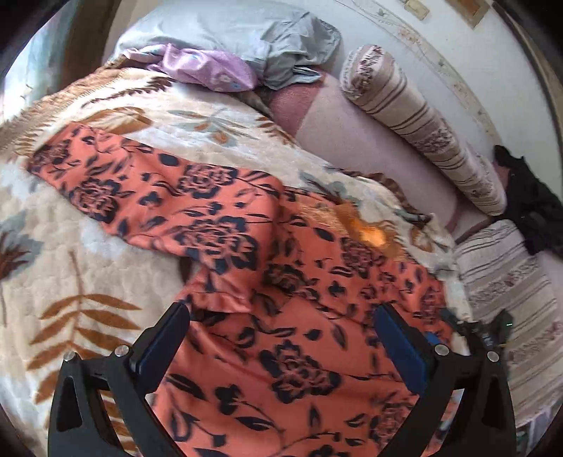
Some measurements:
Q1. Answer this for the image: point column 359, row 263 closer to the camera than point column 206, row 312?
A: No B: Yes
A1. A

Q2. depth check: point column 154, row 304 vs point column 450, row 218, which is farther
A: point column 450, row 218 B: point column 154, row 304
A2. A

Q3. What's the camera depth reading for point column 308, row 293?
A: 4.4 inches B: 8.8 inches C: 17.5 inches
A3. B

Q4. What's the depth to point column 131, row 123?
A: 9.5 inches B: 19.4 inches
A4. A

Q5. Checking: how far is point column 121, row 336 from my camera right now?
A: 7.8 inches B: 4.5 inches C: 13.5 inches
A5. B

